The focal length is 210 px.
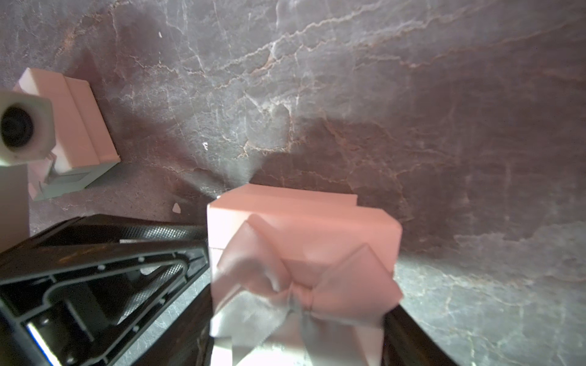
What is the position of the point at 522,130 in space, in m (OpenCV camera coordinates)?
(0.104, -0.020, 0.091)

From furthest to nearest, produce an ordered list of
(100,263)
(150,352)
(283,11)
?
1. (283,11)
2. (100,263)
3. (150,352)

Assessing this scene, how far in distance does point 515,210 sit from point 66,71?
1.118ft

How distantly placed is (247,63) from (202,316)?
0.415 feet

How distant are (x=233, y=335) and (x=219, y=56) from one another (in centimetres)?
14.4

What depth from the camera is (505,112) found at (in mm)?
92

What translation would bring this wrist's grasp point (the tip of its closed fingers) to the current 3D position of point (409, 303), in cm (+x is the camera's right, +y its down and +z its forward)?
(7.0, 1.7, 2.5)

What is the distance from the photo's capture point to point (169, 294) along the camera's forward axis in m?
0.115

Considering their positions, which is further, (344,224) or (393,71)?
(393,71)

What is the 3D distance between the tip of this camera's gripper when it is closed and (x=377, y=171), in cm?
7.5

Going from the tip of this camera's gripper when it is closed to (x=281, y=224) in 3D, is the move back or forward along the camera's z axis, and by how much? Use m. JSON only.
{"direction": "back", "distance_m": 0.019}

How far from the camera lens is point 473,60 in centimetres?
9.3

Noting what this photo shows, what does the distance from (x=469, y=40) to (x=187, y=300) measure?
25.3 centimetres

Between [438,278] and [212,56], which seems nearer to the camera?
[438,278]

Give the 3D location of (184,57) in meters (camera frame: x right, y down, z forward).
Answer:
(-0.073, -0.079, 0.143)

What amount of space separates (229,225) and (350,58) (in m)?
0.099

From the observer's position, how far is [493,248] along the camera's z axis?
0.335ft

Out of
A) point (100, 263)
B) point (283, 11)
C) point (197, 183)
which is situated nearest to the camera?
point (100, 263)

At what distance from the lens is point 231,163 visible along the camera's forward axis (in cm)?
14.5

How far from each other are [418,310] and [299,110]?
0.425ft

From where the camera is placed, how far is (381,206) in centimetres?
11.6

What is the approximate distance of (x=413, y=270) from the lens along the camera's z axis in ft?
0.382

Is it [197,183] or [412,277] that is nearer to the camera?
[412,277]

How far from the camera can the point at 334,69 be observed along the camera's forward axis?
11.3 centimetres

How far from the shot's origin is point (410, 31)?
0.324 feet

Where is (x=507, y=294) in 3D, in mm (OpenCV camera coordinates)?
(110, 54, 103)

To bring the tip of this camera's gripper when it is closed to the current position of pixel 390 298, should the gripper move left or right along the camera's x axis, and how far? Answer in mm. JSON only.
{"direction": "right", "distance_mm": 34}
